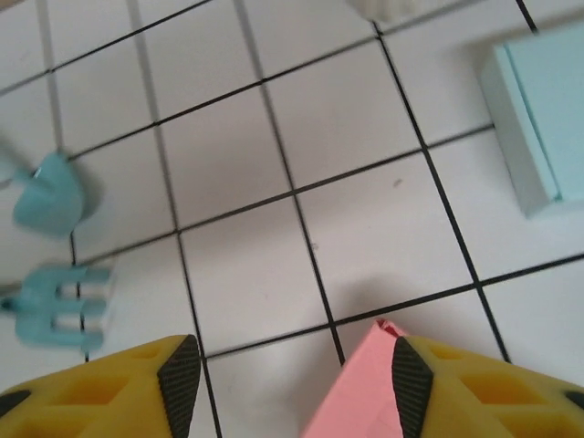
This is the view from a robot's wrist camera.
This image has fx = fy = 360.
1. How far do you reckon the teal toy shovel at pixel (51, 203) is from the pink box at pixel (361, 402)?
Roughly 30.3 cm
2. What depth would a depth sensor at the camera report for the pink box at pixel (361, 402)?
Roughly 20.8 cm
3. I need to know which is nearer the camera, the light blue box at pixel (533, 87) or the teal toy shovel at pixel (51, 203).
The light blue box
